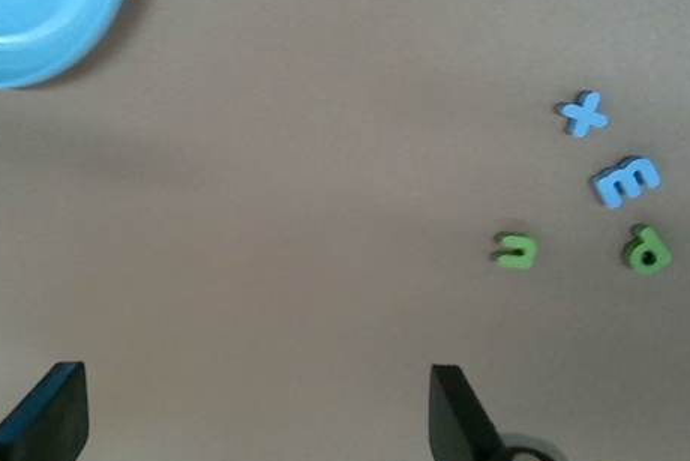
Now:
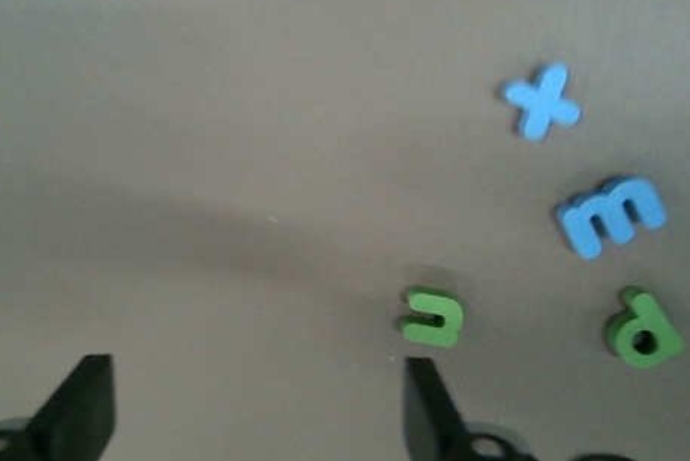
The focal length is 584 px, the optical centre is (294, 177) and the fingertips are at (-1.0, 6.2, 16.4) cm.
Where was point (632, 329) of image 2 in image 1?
[640, 250]
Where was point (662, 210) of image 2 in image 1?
[658, 176]
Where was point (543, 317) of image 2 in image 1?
[585, 246]
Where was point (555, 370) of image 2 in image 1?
[592, 279]
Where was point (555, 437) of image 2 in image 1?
[592, 322]
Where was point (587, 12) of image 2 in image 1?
[610, 57]
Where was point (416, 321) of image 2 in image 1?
[506, 254]
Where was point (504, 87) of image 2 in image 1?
[560, 106]
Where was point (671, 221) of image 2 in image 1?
[663, 182]
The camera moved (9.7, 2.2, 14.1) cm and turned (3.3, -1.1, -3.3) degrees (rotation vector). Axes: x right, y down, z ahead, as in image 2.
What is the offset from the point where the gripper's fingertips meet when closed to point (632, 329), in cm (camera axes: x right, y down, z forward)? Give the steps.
Same point in image 1: (640, 250)
Lens distortion: small
With the camera's turn undone = (640, 250) rotated by (-3.3, 1.1, 3.3) degrees = (653, 306)
Disparity in y = 306 - 329 = -23 px
Pixels from centre = 306 - 177 = 129 px
Depth = (focal length × move down - pixels from centre × move ahead) / disparity = (584 × 2.2 - 129 × 14.1) / (-23) = (1284.8 - 1818.9) / (-23) = -534.1 / (-23) = 23.2 cm
Right of the camera ≈ 13.6 cm
Down from the camera ≈ 6.1 cm
From the fingertips = (right, down, depth) - fingertips = (13.6, 6.1, 23.2) - (-1.0, 6.2, 16.4) = (14.6, -0.1, 6.8) cm
Is that point where the fingertips would close? no
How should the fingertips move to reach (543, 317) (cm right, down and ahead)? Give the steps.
Same point in image 1: (585, 246)
Lens distortion: small
With the camera's turn undone = (585, 246) rotated by (-3.3, 1.1, 3.3) degrees = (596, 299)
Disparity in x = 596 - 543 = 53 px
Pixels from centre = 596 - 294 = 302 px
Depth = (focal length × move right - pixels from centre × move ahead) / disparity = (584 × 9.7 - 302 × 14.1) / 53 = (5664.8 - 4258.2) / 53 = 1406.6 / 53 = 26.5 cm
Right of the camera ≈ 11.4 cm
Down from the camera ≈ 6.4 cm
From the fingertips = (right, down, depth) - fingertips = (11.4, 6.4, 26.5) - (-1.0, 6.2, 16.4) = (12.4, 0.2, 10.1) cm
Is that point where the fingertips would close? no
